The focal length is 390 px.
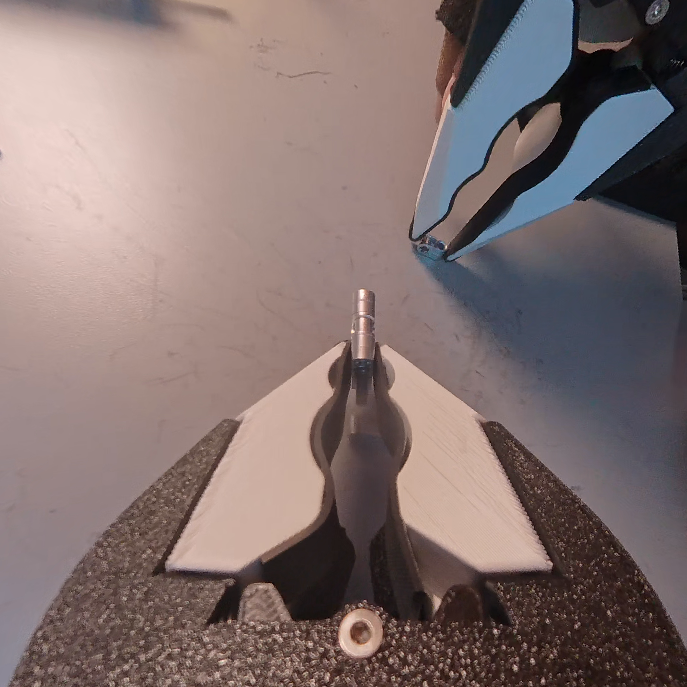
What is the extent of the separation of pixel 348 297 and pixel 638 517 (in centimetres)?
18.9

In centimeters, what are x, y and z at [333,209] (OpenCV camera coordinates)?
(-0.3, -6.7, 21.1)

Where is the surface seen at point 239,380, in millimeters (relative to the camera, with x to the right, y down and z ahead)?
(-41, 17, 160)

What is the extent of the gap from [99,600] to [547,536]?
0.244 ft

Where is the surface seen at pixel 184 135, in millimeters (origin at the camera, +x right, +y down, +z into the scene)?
(-74, -96, 203)

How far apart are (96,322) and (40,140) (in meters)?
0.086

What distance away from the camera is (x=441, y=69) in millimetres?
186

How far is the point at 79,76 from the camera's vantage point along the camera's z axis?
0.657ft

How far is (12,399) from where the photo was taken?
0.137 metres

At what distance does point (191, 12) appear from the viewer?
239 millimetres

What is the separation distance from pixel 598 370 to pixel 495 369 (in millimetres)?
73

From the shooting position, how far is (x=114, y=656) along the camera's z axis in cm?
5.0

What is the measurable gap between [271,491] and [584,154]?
173 millimetres

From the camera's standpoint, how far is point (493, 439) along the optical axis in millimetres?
87

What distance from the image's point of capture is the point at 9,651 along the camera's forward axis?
108 millimetres

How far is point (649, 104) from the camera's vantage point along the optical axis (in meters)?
0.142

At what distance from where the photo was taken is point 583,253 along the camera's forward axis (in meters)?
0.255

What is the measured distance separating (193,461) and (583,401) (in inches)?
8.11
